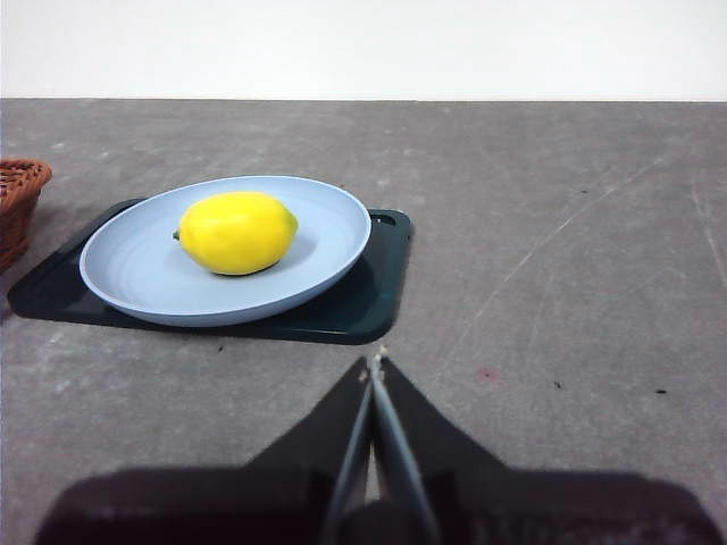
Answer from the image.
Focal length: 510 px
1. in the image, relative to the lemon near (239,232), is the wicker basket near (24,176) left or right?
Left.
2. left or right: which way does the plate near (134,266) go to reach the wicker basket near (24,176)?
Left.
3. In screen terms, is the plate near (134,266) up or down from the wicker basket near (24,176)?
Down.
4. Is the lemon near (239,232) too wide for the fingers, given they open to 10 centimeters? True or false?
False.
